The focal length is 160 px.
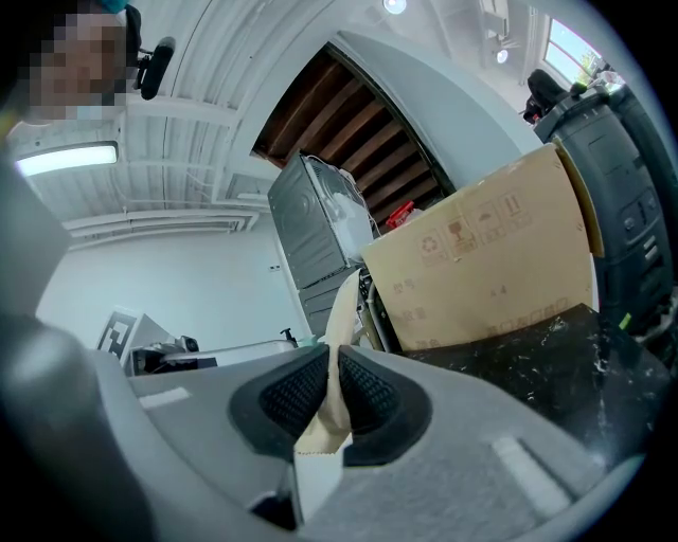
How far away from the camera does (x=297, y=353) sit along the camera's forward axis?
0.304 feet

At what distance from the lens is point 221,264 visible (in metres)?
2.00

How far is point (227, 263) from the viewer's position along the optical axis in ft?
6.77

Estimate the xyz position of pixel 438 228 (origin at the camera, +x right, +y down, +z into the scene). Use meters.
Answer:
(0.200, -0.079, 0.281)

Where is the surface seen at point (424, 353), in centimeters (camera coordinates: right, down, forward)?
(21.0, 20.5, 33.2)

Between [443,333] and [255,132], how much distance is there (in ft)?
6.20

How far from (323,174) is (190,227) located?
2045mm

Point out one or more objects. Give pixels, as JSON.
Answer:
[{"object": "packet", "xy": [345, 304]}]

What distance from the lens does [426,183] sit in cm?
165.4

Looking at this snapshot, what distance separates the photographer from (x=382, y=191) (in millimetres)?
1832

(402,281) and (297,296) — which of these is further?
(297,296)

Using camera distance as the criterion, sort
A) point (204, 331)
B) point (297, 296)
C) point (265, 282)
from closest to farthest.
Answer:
1. point (204, 331)
2. point (265, 282)
3. point (297, 296)

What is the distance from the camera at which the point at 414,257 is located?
1.066 feet

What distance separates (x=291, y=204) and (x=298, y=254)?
1.077ft

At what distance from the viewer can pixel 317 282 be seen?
93.3 centimetres

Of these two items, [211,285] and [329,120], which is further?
[211,285]

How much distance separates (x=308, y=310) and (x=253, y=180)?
6.139ft

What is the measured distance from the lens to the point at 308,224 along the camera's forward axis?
35.55 inches
